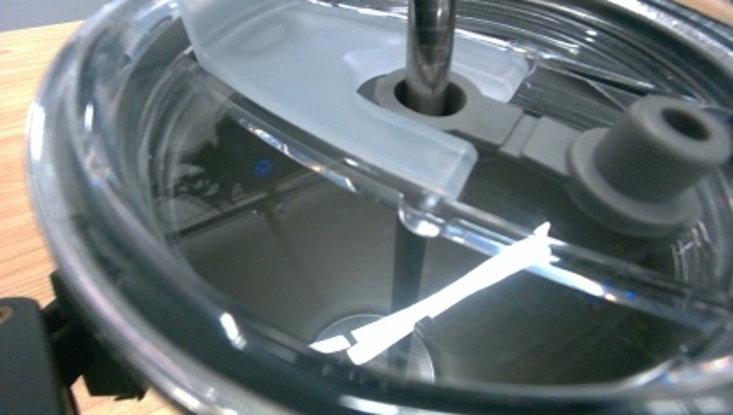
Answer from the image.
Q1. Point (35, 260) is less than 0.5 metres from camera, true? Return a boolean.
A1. True

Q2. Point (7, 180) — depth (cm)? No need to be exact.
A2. Approximately 23 centimetres.

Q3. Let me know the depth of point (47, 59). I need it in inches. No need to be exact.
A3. 13 inches, roughly.

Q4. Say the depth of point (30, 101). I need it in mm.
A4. 284 millimetres or so.

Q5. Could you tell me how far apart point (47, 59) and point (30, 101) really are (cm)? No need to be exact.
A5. I get 6 centimetres.

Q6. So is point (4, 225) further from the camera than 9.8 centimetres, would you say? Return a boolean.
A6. True

